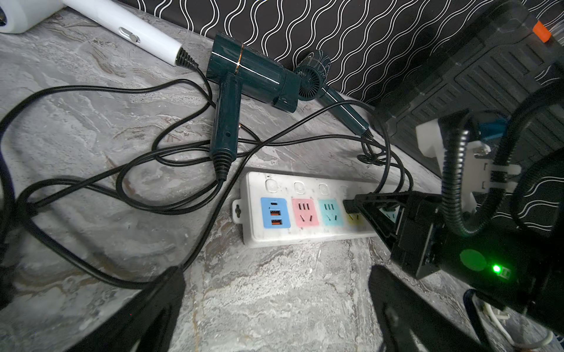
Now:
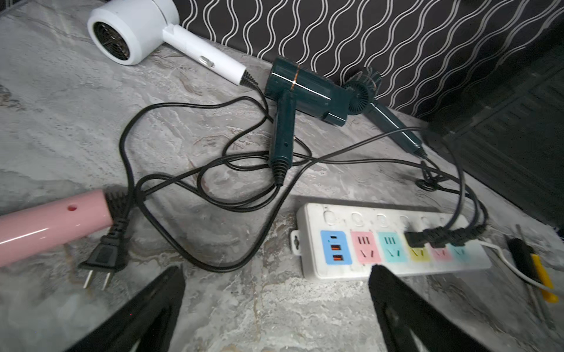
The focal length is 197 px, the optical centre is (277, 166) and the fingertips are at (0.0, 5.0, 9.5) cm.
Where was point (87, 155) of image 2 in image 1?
out of view
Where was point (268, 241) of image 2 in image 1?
[211, 243]
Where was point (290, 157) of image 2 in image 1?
[234, 147]
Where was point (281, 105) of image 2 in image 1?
[224, 90]
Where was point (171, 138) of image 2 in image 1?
[80, 131]
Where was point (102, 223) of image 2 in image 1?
out of view
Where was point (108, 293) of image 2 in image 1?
out of view
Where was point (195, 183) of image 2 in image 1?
[114, 185]
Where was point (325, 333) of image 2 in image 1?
[274, 328]
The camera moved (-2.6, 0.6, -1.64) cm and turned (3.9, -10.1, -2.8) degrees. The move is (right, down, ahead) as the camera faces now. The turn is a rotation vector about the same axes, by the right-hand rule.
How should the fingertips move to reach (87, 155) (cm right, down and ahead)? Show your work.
In image 1: out of view, so can't triangulate
Estimated depth ≈ 20.9 cm
Right of the camera = (x − centre x) × depth / focal length = (87 − 277) × 20.9 / 197 = -20.2 cm
Down from the camera = (y − centre y) × depth / focal length = (155 − 166) × 20.9 / 197 = -1.2 cm
From the fingertips = (right, down, depth) − fingertips = (-20.2, -1.2, 20.9) − (0.0, 5.0, 9.5) = (-20.2, -6.2, 11.4) cm
Between the fingers? no
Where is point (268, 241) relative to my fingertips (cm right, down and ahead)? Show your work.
In image 1: (211, 243)
Lens distortion: small
Corrected for the turn = (211, 243) rotated by (-3.9, 10.1, 2.8) degrees = (243, 253)
Shift in x = 243 − 268 = -25 px
Pixels from centre = 243 − 277 = -34 px
Depth = (focal length × move right − pixels from centre × move ahead) / shift = (197 × (-2.6) − (-34) × (-1.64)) / (-25) = (-512.2 − 55.76) / (-25) = -567.96 / (-25) = 22.7 cm
Right of the camera ≈ -1.0 cm
Down from the camera ≈ 8.1 cm
From the fingertips = (right, down, depth) − fingertips = (-1.0, 8.1, 22.7) − (0.0, 5.0, 9.5) = (-1.0, 3.1, 13.2) cm
Between the fingers? no
